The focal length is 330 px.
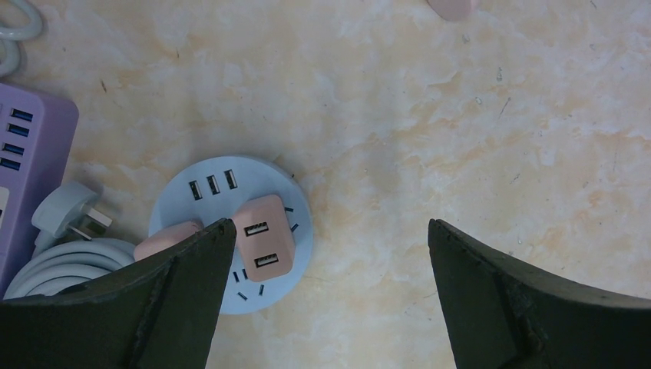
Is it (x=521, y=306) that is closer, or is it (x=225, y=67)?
(x=521, y=306)

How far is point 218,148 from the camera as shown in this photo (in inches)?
9.48

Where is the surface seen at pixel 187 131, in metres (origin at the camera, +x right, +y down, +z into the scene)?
(-0.103, -0.038, 0.238)

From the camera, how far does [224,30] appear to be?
233 mm

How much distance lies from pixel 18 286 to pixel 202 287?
0.581ft

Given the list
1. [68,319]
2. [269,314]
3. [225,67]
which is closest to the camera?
[68,319]

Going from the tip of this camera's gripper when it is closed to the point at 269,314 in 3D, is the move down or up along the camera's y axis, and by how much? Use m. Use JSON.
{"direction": "down", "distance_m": 0.081}

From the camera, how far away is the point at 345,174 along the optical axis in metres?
0.250

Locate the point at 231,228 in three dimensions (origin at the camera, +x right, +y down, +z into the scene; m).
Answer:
(-0.044, 0.019, 0.145)

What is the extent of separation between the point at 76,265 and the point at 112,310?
0.599ft

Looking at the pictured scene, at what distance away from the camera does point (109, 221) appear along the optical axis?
22.3cm

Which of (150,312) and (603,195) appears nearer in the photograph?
(150,312)

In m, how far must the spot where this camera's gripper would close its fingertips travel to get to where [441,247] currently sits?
0.048

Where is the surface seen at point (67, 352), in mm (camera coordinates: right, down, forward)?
(-46, 29, 57)

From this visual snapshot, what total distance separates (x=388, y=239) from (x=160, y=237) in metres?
0.159

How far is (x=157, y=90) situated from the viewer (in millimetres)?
233

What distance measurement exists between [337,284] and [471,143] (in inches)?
5.94

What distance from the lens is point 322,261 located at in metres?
0.256

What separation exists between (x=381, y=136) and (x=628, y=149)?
0.205m

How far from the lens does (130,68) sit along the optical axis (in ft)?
0.755

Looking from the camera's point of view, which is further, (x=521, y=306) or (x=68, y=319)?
(x=521, y=306)

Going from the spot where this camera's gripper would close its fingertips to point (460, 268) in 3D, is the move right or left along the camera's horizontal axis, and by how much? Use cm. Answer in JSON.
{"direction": "right", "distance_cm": 4.4}

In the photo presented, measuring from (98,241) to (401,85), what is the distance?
0.239m

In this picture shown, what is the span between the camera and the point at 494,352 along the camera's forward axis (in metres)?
0.089

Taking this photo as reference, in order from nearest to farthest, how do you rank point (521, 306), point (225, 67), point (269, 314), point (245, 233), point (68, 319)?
point (68, 319), point (521, 306), point (245, 233), point (225, 67), point (269, 314)

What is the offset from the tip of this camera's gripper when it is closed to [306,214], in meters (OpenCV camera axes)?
(-0.016, 0.001, 0.073)

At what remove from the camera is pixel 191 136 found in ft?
0.782
